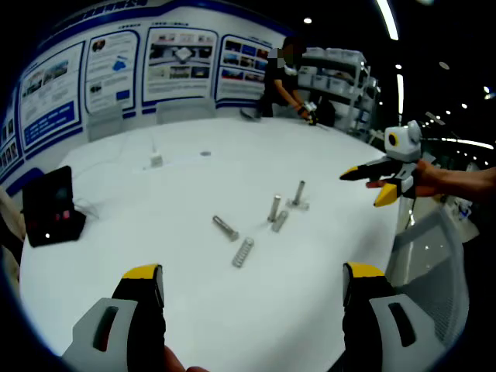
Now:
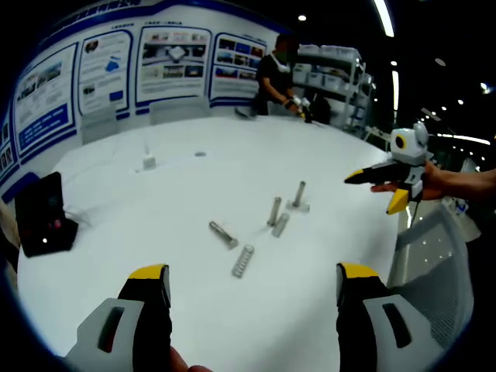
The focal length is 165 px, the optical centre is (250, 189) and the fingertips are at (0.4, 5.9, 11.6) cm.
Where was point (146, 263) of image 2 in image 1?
[142, 262]
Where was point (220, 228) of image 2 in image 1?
[223, 222]
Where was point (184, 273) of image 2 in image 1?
[185, 265]
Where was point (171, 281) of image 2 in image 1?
[165, 281]
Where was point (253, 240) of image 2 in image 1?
[253, 234]
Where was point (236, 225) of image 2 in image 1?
[238, 219]
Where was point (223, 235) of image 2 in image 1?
[225, 229]
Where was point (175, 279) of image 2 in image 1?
[177, 272]
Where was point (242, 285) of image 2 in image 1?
[242, 275]
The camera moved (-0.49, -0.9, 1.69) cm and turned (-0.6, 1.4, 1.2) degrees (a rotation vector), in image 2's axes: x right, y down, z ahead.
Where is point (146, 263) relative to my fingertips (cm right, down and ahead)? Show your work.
Match in image 1: (142, 262)
Lens distortion: too large to triangulate
Depth: about 19.0 cm
Right of the camera: about -15.5 cm
Down from the camera: about 10.9 cm
Offset = (right, down, depth) - fingertips = (-15.5, 10.9, 19.0) - (0.4, 5.9, 11.6) = (-15.9, 5.0, 7.4) cm
Between the fingers? no
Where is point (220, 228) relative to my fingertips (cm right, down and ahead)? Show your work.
Match in image 1: (223, 222)
Lens distortion: small
With the camera's turn undone = (223, 222) rotated by (0.6, -1.4, -1.2) degrees = (220, 221)
Parallax in y = 221 - 228 = -7 px, too small to triangulate
Depth: about 26.0 cm
Right of the camera: about -4.8 cm
Down from the camera: about 6.3 cm
Offset = (right, down, depth) - fingertips = (-4.8, 6.3, 26.0) - (0.4, 5.9, 11.6) = (-5.2, 0.4, 14.4) cm
Between the fingers? no
